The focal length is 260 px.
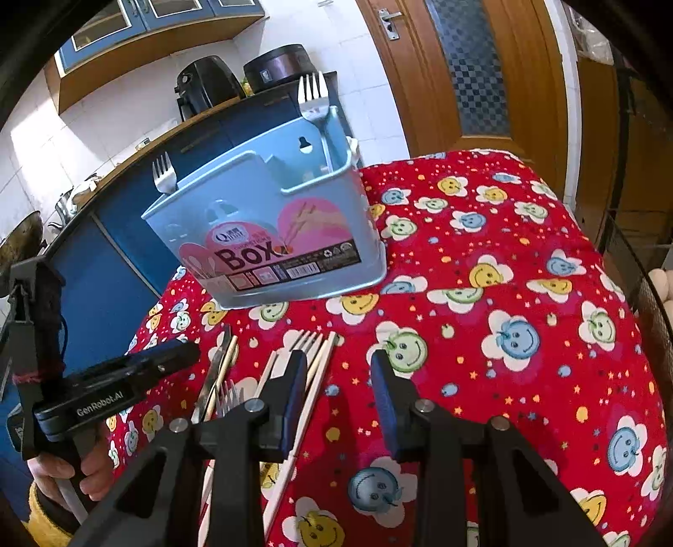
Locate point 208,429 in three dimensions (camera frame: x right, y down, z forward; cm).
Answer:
(-4.3, 4.5, 6.9)

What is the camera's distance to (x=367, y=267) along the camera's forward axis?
210 mm

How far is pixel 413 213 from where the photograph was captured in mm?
264

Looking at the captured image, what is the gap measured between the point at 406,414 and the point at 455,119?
4.318 ft

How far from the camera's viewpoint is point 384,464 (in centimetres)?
11.4

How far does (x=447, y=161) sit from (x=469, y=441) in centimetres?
34.7

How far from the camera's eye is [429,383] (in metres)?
0.137

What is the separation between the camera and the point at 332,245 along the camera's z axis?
190mm

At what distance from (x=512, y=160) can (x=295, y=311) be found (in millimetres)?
354

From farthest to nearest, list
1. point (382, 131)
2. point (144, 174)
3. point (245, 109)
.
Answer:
point (382, 131) > point (245, 109) > point (144, 174)

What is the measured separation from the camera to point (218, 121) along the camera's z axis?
59.8 cm

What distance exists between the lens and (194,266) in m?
0.217

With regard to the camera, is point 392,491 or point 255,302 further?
point 255,302

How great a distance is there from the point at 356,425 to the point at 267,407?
0.263ft

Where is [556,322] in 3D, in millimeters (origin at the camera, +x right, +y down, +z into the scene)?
(140, 19, 120)

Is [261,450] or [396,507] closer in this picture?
[261,450]

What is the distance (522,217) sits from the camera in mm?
198

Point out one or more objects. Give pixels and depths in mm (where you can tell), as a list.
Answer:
- air fryer (202, 88)
- blue counter (126, 236): 458 mm
- pale fork (305, 341): 185 mm
- light blue utensil box (268, 218): 169 mm
- wooden door (462, 75)
